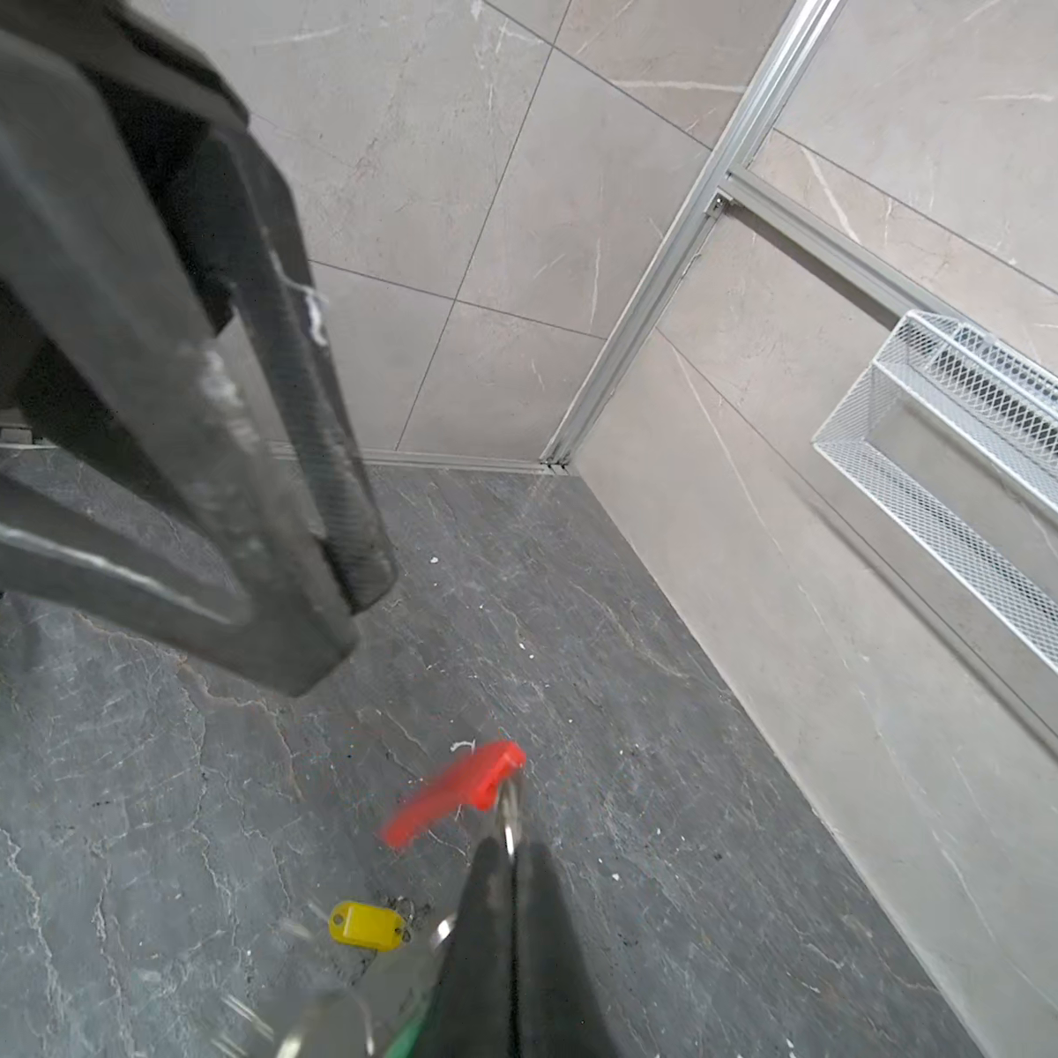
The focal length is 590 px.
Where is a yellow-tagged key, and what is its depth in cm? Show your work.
Location: (369, 927)
Endpoints: (330, 919), (405, 934)
Apparent size = sqrt((405 - 330)^2 + (934 - 919)^2) = 76 px
Real size ≈ 4.9 cm
Depth = focal length * real size / apparent size = 590 * 4.9 / 76 = 38.0 cm
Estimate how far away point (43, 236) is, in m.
0.063
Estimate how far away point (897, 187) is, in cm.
62.5
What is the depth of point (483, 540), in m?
0.717
